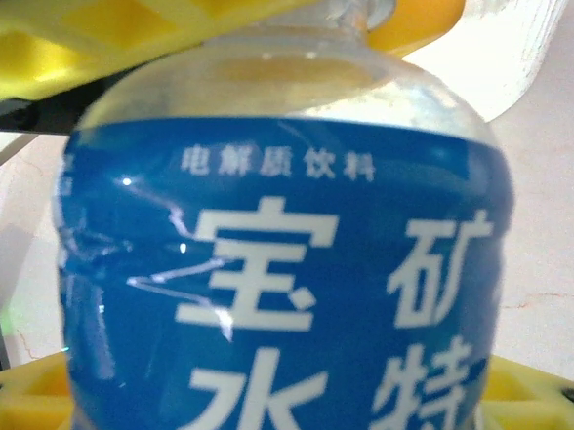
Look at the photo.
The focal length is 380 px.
[request] Tell me how far it is between the spot at pixel (473, 43) and the bottle at (288, 267). Reply in plain English.
[reply] It's about 9.8 inches.
[request] Could you work out the distance between the spot at pixel (493, 349) and the spot at pixel (516, 314)? Reply in plain English.
[reply] They're about 1.1 inches apart.
[request] Which of these is closer to the viewer: the spot at pixel (525, 391) or the spot at pixel (0, 314)? Reply in plain English.
[reply] That would be the spot at pixel (525, 391).
[request] how far away is the spot at pixel (0, 314) from the spot at pixel (525, 391)
Reply in plain English.
[reply] Best guess: 18.3 inches.
[request] Estimate the distance between the camera and the bottle at (288, 267). Reply in plain English.
[reply] About 1.9 inches from the camera.
[request] Give me the depth of the spot at pixel (493, 349). Reply in plain English.
[reply] 9.6 inches, roughly.
[request] How far off is the spot at pixel (14, 329) from whoever took this picture? Reply in plain English.
[reply] Roughly 14.5 inches.
